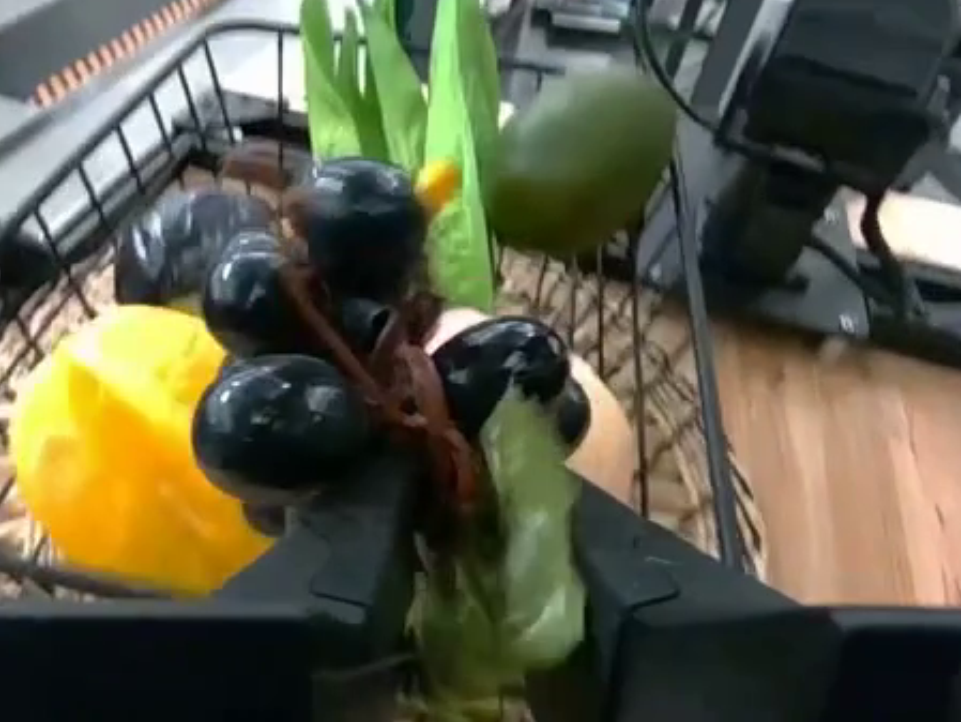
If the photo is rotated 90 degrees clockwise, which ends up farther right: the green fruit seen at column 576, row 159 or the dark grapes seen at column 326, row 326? The green fruit
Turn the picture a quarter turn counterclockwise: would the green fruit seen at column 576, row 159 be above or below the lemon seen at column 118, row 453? Above
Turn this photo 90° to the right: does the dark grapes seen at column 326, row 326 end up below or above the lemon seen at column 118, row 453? Below
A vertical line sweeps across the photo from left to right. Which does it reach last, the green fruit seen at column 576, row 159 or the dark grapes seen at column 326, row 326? The green fruit
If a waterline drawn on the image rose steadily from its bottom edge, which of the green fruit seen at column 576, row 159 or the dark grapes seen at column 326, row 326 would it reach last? The green fruit
